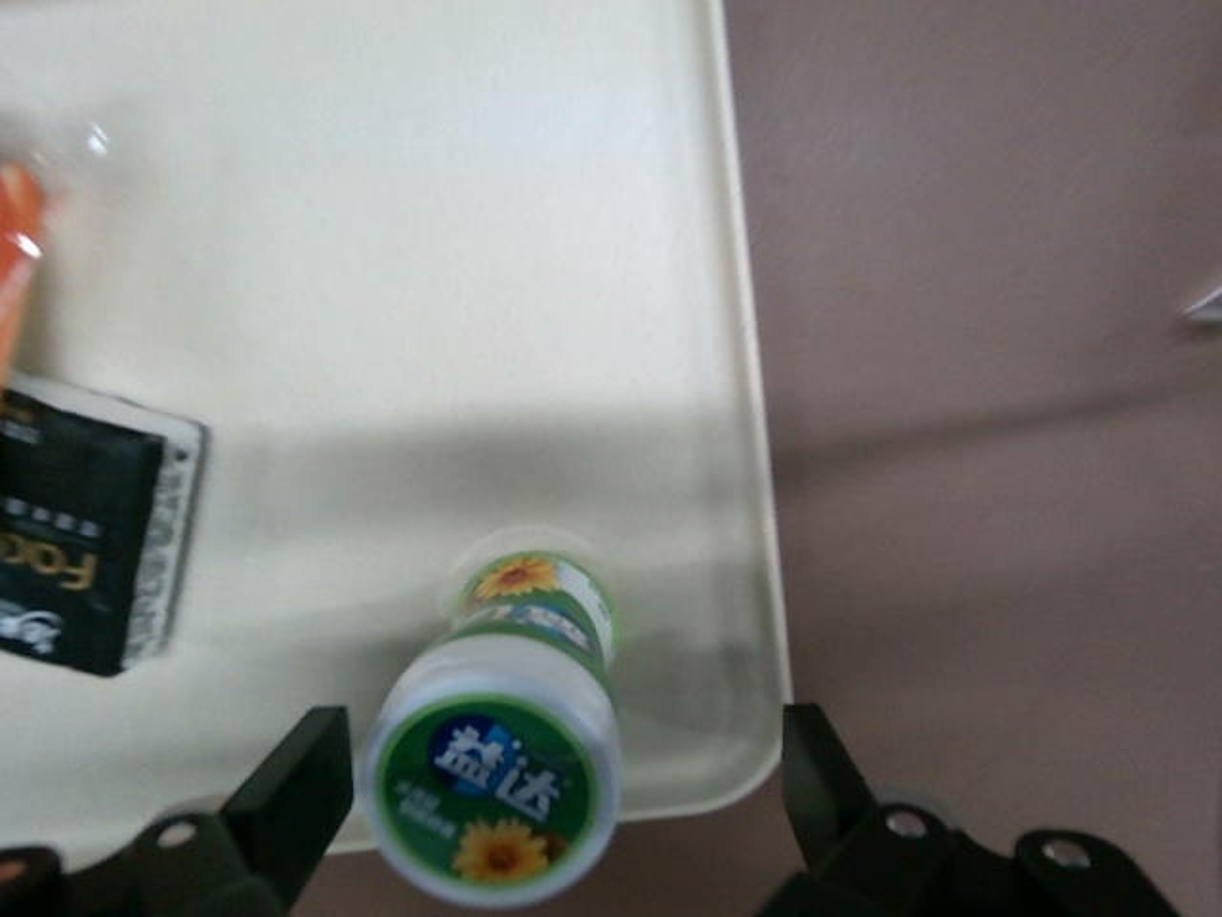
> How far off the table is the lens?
21.8 centimetres
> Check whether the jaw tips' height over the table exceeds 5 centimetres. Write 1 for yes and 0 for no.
1
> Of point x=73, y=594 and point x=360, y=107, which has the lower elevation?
point x=360, y=107
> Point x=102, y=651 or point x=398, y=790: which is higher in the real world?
point x=398, y=790
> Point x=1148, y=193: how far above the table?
0.0 centimetres
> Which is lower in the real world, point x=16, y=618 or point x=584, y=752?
point x=16, y=618
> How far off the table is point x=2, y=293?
2.5 centimetres
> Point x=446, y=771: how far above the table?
8.8 centimetres
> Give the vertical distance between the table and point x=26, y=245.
1.8 centimetres
